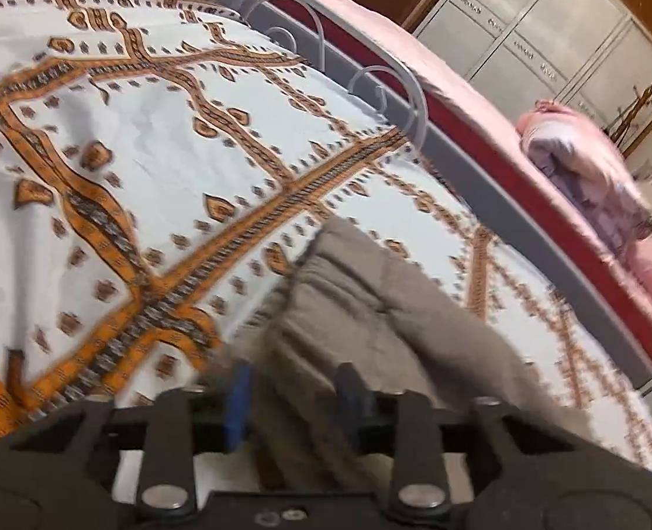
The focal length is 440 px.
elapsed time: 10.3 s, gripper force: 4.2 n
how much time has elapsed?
10.3 s have elapsed.
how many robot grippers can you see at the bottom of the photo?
there's one gripper.
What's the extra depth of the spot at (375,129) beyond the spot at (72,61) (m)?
0.338 meters
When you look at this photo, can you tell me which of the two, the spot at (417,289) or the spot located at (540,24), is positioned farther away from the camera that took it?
the spot located at (540,24)
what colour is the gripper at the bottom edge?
the gripper is mostly black.
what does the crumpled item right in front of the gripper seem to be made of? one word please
fabric
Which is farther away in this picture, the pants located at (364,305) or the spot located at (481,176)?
the spot located at (481,176)
